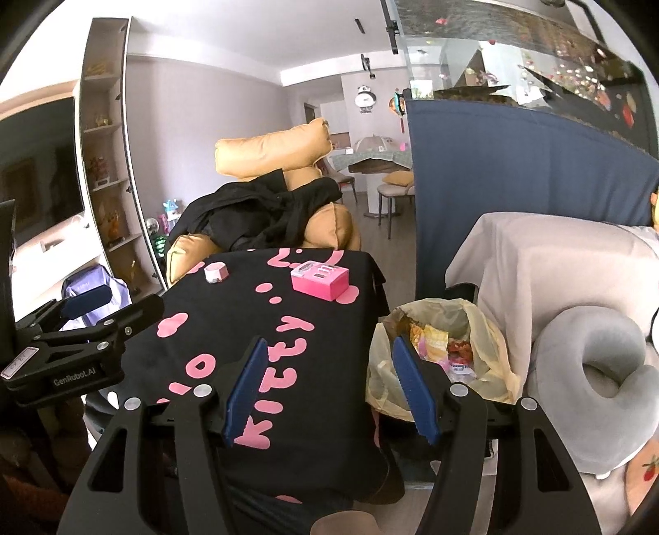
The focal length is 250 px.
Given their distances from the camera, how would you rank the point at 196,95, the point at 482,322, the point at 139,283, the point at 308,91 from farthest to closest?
the point at 308,91, the point at 196,95, the point at 139,283, the point at 482,322

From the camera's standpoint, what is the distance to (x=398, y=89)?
340.2 centimetres

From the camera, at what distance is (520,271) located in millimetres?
294

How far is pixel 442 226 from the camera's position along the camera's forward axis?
22.24 inches

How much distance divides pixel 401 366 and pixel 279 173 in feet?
3.85

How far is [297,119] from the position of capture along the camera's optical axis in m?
4.47

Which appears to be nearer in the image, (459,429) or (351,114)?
(459,429)

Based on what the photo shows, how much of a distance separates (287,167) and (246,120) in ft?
8.82

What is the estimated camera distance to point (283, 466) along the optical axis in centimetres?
22.3

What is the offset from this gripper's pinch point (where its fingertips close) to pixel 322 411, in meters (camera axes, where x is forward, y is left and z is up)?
(0.166, 0.011, -0.136)

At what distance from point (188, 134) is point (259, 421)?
9.717ft

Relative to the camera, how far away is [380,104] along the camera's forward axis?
362.9 cm

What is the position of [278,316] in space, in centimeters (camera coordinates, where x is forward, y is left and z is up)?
(49.0, 10.1, -7.7)

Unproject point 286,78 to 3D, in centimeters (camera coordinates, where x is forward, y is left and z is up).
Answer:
(364.2, 82.3, 371.4)

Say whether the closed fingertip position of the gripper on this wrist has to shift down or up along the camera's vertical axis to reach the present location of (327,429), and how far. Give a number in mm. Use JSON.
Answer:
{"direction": "down", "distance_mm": 148}

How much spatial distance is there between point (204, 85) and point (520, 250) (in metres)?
3.48

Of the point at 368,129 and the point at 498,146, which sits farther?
the point at 368,129

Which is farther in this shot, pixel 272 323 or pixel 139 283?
pixel 139 283

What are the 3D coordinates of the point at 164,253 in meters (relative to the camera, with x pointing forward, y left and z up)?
(0.965, 0.739, 0.108)

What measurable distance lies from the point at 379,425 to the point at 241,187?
1.02m

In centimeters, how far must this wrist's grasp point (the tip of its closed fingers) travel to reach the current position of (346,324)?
32.8

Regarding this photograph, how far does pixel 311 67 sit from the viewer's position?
11.305 feet

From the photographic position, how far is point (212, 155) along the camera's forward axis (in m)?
2.56

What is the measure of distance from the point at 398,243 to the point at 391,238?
0.14m

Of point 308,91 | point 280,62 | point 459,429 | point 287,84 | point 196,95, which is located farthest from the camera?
point 308,91

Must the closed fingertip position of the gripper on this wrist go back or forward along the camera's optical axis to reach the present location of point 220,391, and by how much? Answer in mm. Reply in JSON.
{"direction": "back", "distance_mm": 50}

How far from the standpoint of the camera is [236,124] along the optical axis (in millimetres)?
2870
